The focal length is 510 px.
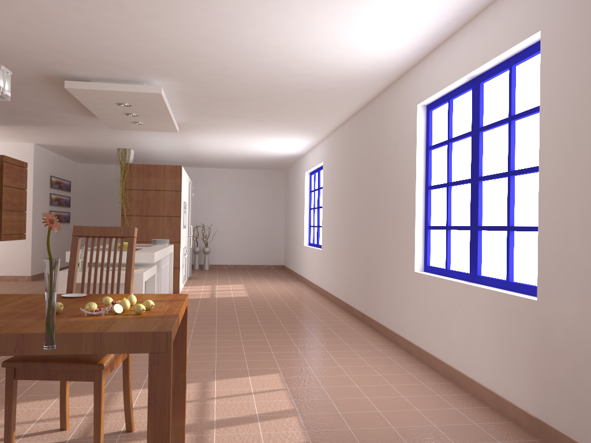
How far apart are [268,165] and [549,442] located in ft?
32.3

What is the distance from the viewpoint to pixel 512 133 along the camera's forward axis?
3128 mm

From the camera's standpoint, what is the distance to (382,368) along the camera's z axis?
12.9 feet

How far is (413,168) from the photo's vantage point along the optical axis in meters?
4.45

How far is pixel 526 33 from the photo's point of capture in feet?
9.31

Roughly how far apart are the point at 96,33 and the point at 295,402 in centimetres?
301

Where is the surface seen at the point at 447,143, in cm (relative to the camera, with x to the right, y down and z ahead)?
(119, -61, 399)

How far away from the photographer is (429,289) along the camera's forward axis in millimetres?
4062

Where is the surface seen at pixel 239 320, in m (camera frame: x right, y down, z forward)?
(-0.63, 1.12, 5.81)

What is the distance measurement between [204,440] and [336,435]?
0.68m

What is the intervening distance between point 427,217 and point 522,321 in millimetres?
1638

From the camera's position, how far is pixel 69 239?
11.6m

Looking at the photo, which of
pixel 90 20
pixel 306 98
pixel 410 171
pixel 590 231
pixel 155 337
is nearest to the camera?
pixel 155 337

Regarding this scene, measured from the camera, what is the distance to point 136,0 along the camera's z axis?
3.25 metres

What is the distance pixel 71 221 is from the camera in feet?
38.7

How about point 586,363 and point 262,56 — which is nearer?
point 586,363

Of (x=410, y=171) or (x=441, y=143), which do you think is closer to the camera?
(x=441, y=143)

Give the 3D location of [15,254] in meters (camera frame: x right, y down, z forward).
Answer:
(-5.05, 0.59, 9.22)

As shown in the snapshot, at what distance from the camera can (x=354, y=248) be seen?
631 cm

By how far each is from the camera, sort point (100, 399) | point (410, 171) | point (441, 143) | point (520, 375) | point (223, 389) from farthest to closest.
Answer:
point (410, 171) → point (441, 143) → point (223, 389) → point (520, 375) → point (100, 399)

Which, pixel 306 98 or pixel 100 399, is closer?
pixel 100 399

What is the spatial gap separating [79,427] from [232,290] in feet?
19.0

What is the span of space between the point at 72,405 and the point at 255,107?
407 cm
